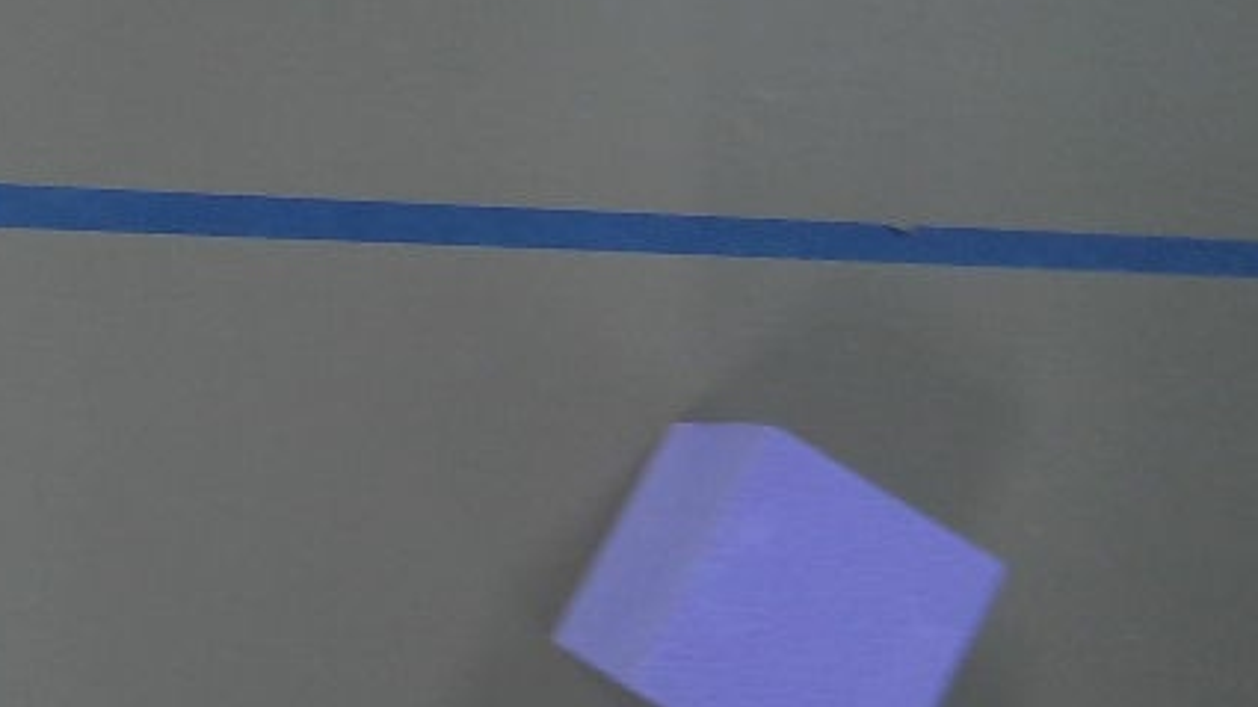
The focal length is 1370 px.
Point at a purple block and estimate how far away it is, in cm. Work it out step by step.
Position in the image: (771, 599)
Opposite edges: (624, 513), (943, 694)
Apparent span = sqrt((943 - 624)**2 + (694 - 513)**2) = 367 px
Physical span ~ 8.0 cm
Depth = focal length * physical span / apparent span = 1370 * 8.0 / 367 = 29.9 cm
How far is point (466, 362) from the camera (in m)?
0.33
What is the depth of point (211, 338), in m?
0.32
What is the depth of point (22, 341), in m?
0.32
